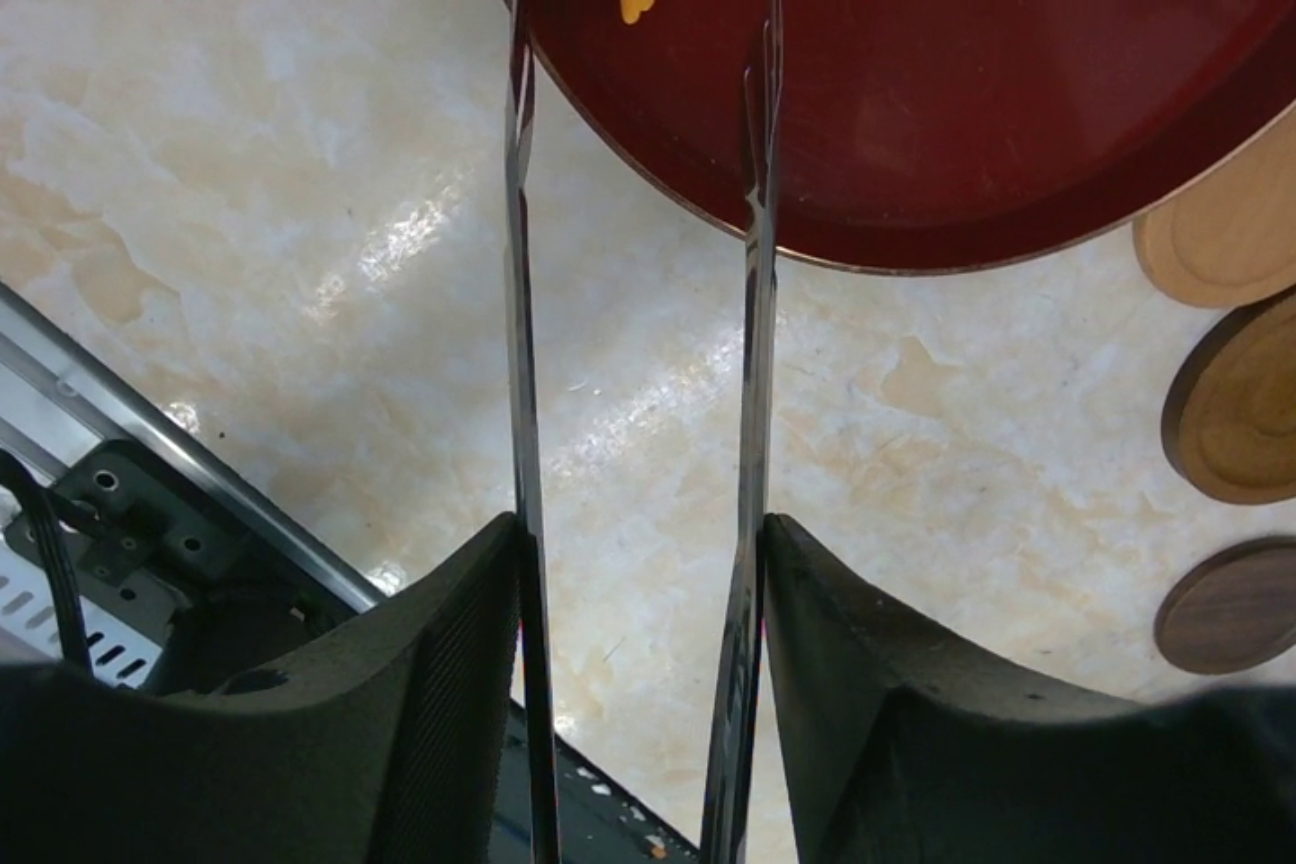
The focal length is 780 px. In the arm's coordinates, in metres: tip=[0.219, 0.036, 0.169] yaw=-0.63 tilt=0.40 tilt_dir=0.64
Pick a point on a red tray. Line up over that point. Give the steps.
Red tray: at (998, 121)
Spot straight below the gripper: (589, 286)
Error right in the image ≈ 0.141 m
Error up in the image ≈ 0.057 m
Image right, in the arm's axes = (cos(yaw), sin(yaw)) = (cos(-0.63), sin(-0.63)) = (0.808, -0.589)
Image up, in the arm's axes = (-sin(yaw), cos(yaw)) = (0.589, 0.808)
Move = error right · image right + error up · image up = 0.141 · (0.808, -0.589) + 0.057 · (0.589, 0.808) = (0.148, -0.037) m
New position = tip + move = (0.219, 0.036) + (0.148, -0.037) = (0.367, -0.001) m
Distance to move = √(0.148² + (-0.037)²) = 0.153 m
Lined up before the move (within 0.02 m)? 0.153 ≥ 0.02, so no
